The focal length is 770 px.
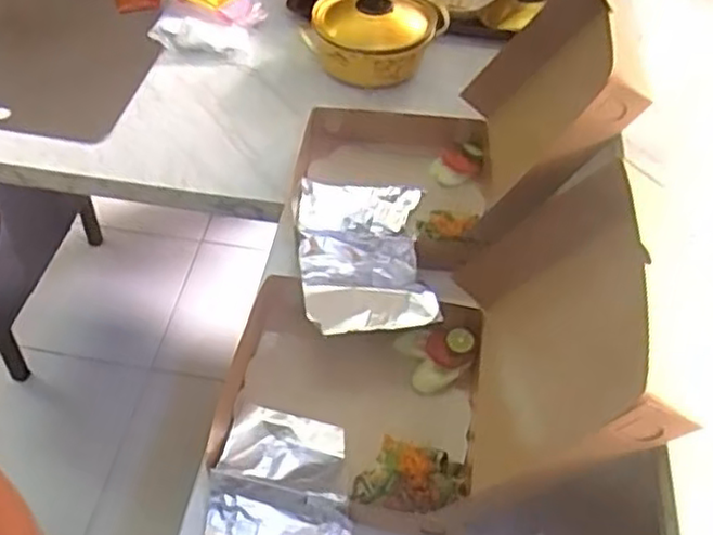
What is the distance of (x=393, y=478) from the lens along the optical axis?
681 mm

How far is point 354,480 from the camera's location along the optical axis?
70.4cm

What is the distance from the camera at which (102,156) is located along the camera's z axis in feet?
3.166

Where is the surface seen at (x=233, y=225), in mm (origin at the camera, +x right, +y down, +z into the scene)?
(-300, -102, 1857)

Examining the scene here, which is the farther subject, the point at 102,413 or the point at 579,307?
the point at 102,413

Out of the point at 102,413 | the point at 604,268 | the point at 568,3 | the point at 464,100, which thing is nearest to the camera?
the point at 604,268

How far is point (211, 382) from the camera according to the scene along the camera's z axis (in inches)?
63.41

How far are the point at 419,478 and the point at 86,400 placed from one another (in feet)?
3.704

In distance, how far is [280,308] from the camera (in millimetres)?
802

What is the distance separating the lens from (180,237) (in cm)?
187.8

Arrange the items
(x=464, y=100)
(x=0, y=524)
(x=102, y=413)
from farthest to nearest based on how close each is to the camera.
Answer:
1. (x=102, y=413)
2. (x=464, y=100)
3. (x=0, y=524)

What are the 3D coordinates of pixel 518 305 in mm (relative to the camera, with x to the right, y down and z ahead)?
(155, 37, 759)

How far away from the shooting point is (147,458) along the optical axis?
155.3cm

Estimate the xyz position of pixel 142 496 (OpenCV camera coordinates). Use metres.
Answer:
(-0.422, 0.451, 1.506)

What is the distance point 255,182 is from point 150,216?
1.001 m

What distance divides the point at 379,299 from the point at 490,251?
0.119m

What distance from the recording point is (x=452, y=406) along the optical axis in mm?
762

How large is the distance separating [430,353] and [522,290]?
0.367ft

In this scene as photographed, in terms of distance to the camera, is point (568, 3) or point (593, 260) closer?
point (593, 260)

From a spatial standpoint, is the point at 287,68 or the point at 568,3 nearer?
the point at 568,3

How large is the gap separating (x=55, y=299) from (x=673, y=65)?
137.1 cm

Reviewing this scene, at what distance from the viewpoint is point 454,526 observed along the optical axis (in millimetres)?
648

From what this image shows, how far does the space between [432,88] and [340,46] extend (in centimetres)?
14.4
